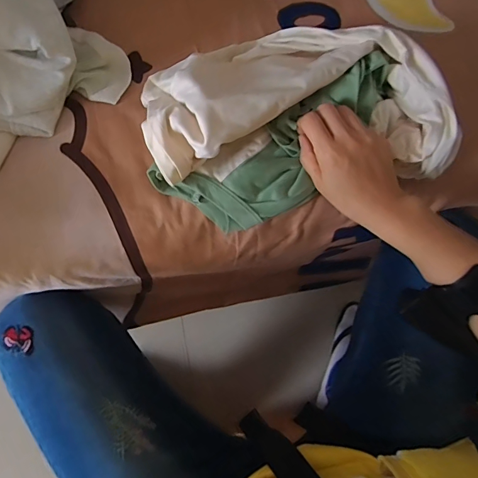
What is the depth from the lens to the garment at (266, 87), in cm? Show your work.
Edge pixels: (140, 126), (457, 118)
Real span across the line of sight ≈ 34.2 cm
Span in the image = sqrt((457 - 140)^2 + (126 - 118)^2) = 317 px
Focal length ≈ 400 px
Distance = focal length * real span / span in the image = 400 * 34.2 / 317 = 43.2 cm
